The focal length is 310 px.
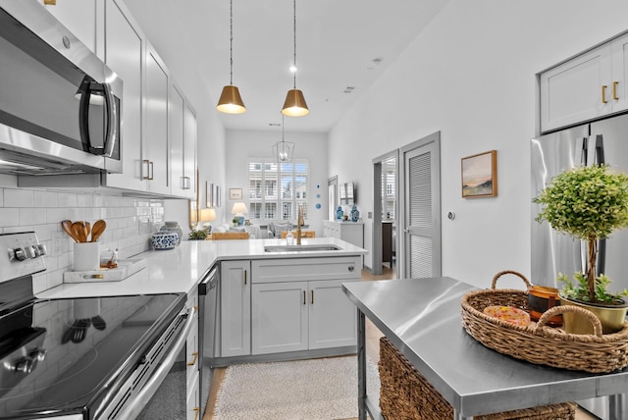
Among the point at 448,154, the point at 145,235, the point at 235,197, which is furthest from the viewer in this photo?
the point at 235,197

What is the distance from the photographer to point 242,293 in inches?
97.1

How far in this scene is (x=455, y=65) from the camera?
10.8 ft

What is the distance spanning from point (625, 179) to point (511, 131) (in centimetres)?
218

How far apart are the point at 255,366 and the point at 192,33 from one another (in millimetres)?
3971

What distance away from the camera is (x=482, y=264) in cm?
291

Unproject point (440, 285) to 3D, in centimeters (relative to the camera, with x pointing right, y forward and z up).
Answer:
(55, 137, -33)

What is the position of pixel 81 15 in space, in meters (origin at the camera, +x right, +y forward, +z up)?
(-0.84, 1.14, 0.71)

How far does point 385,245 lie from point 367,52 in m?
3.75

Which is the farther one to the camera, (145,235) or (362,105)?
(362,105)

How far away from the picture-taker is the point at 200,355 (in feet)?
5.88

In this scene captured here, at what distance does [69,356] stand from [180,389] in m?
0.55

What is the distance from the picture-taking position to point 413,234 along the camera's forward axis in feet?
14.0

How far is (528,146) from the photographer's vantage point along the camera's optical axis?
240 cm

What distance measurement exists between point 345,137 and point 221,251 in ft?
18.4

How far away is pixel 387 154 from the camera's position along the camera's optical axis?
508 centimetres

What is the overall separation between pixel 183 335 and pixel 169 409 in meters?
0.29

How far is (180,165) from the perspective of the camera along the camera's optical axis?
2.60 m

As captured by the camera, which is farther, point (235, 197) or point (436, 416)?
point (235, 197)

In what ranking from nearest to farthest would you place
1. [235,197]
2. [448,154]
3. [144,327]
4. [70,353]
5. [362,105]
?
[70,353] < [144,327] < [448,154] < [362,105] < [235,197]

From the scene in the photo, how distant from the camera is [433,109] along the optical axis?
3.72m

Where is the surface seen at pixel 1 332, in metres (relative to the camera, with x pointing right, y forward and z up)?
(-0.98, 0.98, -0.38)

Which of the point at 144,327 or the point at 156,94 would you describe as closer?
the point at 144,327
